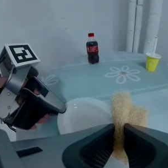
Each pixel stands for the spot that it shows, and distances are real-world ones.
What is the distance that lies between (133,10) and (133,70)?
512 millimetres

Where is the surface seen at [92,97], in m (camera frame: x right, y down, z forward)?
(0.025, 0.042, 0.259)

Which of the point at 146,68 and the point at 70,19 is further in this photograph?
the point at 70,19

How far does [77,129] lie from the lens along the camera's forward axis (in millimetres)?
182

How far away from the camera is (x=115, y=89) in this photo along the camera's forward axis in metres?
0.264

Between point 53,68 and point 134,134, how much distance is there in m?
0.527

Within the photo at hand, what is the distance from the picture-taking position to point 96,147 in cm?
6.9

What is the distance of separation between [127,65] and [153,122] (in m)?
0.321

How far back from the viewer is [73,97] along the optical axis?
0.918ft

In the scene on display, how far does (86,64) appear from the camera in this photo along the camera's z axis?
18.52 inches

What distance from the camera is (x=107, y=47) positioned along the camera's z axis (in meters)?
0.874

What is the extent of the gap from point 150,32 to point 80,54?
0.609 metres

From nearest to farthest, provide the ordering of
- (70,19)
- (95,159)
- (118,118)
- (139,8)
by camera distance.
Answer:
1. (95,159)
2. (118,118)
3. (139,8)
4. (70,19)

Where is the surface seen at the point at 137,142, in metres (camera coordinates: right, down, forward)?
(0.046, 0.059, 0.061)

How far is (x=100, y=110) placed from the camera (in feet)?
0.654

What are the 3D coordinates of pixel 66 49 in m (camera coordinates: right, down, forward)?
(-0.153, -0.277, 0.697)

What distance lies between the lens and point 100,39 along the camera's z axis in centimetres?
79.4

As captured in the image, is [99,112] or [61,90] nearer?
[99,112]

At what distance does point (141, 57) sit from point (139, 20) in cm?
29.8

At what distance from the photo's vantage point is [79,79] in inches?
14.18

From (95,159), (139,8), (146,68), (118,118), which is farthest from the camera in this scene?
(139,8)

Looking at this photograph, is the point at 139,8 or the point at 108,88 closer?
the point at 108,88

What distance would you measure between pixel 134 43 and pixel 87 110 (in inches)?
25.61
